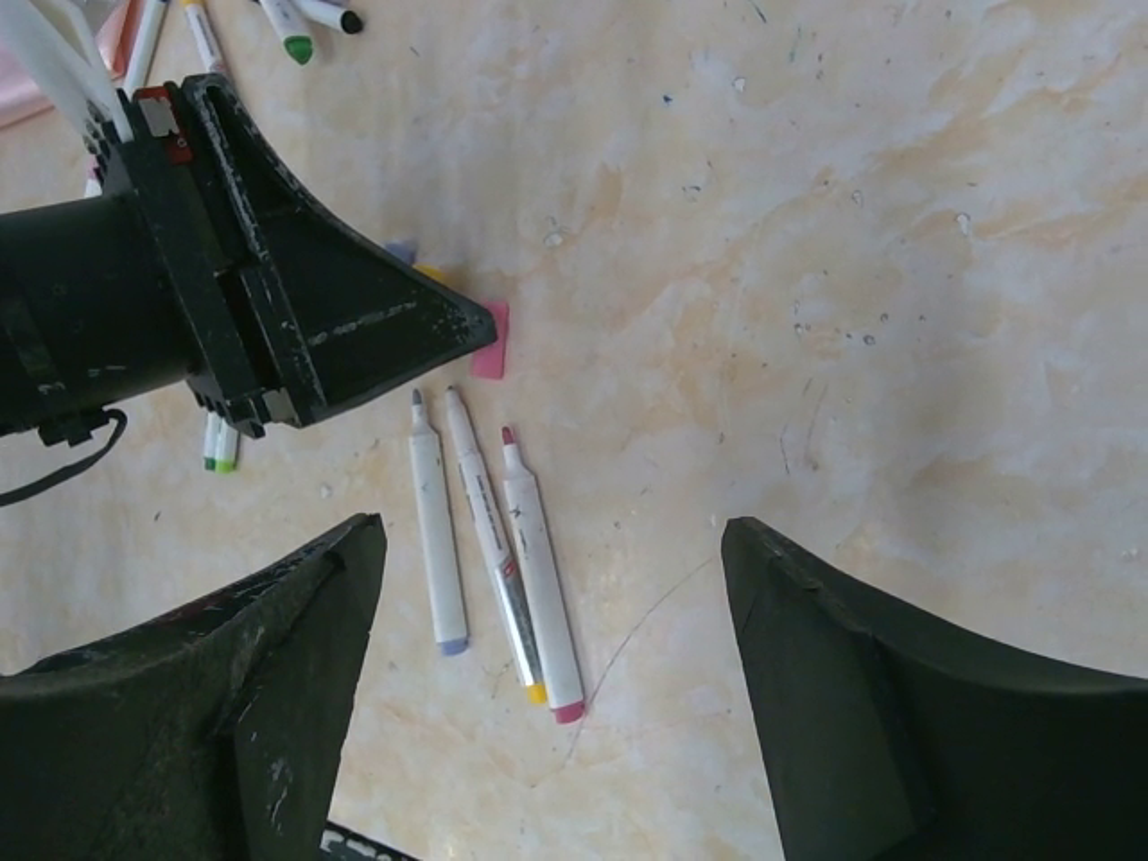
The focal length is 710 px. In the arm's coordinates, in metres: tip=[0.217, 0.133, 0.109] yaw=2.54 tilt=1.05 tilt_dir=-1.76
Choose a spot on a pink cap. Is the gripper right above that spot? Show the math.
Pink cap: at (571, 713)
Spot straight below the gripper: (729, 509)
Gap right in the picture ≈ -0.060 m
Gap up in the picture ≈ -0.077 m
Picture right, in the arm's axes = (cos(yaw), sin(yaw)) = (cos(2.54), sin(2.54)) = (-0.824, 0.566)
Picture up, in the arm's axes = (-sin(yaw), cos(yaw)) = (-0.566, -0.824)
Move = gap right · picture right + gap up · picture up = -0.060 · (-0.824, 0.566) + (-0.077) · (-0.566, -0.824) = (0.093, 0.029) m
Goal = tip + move = (0.217, 0.133) + (0.093, 0.029) = (0.310, 0.162) m
Length of the move = √(0.093² + 0.029²) = 0.097 m
Lined up (within 0.02 m)? 0.097 ≥ 0.02, so no
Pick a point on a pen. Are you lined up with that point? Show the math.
Pen: at (479, 494)
Spot straight below the gripper: (729, 509)
Gap right in the picture ≈ -0.100 m
Gap up in the picture ≈ 0.002 m
Picture right, in the arm's axes = (cos(yaw), sin(yaw)) = (cos(2.54), sin(2.54)) = (-0.824, 0.566)
Picture up, in the arm's axes = (-sin(yaw), cos(yaw)) = (-0.566, -0.824)
Move = gap right · picture right + gap up · picture up = -0.100 · (-0.824, 0.566) + 0.002 · (-0.566, -0.824) = (0.081, -0.058) m
Goal = tip + move = (0.217, 0.133) + (0.081, -0.058) = (0.298, 0.075) m
Length of the move = √(0.081² + (-0.058)²) = 0.100 m
Lined up (within 0.02 m)? 0.100 ≥ 0.02, so no
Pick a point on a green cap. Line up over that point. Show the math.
Green cap: at (296, 45)
Spot straight below the gripper: (729, 509)
Gap right in the picture ≈ -0.199 m
Gap up in the picture ≈ 0.208 m
Picture right, in the arm's axes = (cos(yaw), sin(yaw)) = (cos(2.54), sin(2.54)) = (-0.824, 0.566)
Picture up, in the arm's axes = (-sin(yaw), cos(yaw)) = (-0.566, -0.824)
Move = gap right · picture right + gap up · picture up = -0.199 · (-0.824, 0.566) + 0.208 · (-0.566, -0.824) = (0.046, -0.284) m
Goal = tip + move = (0.217, 0.133) + (0.046, -0.284) = (0.263, -0.151) m
Length of the move = √(0.046² + (-0.284)²) = 0.288 m
Lined up before the move (within 0.02 m)? 0.288 ≥ 0.02, so no
